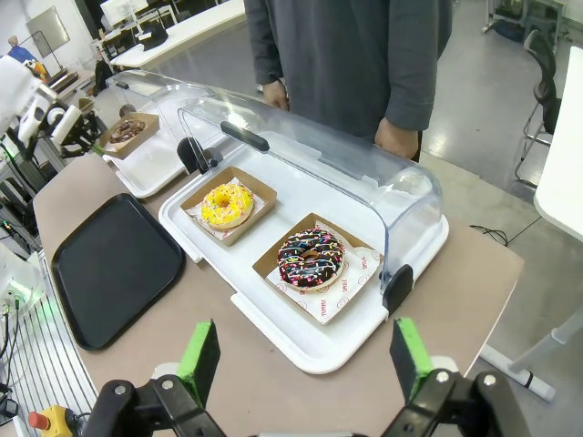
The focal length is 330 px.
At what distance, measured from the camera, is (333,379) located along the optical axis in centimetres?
37.3

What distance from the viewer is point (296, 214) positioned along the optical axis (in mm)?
546

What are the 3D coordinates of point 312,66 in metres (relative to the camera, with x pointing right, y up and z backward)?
(0.041, 0.317, -0.607)

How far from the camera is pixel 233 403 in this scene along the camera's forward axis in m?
0.38

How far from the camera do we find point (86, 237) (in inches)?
25.81

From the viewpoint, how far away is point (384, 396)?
345 mm

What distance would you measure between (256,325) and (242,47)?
3.64m

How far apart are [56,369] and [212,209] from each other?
0.58 m

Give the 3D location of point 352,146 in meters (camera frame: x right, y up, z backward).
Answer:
(0.070, 0.093, -0.374)

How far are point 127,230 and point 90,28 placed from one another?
199.27 inches

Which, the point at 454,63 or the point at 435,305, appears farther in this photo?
the point at 454,63

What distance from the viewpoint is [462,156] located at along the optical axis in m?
1.68

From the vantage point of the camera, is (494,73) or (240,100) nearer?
(240,100)

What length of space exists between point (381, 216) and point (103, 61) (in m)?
4.32

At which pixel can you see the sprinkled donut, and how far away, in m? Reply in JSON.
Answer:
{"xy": [310, 258], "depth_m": 0.455}

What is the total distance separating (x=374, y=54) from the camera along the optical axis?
51.9cm

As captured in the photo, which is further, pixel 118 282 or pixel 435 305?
pixel 118 282

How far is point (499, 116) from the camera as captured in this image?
5.982 feet
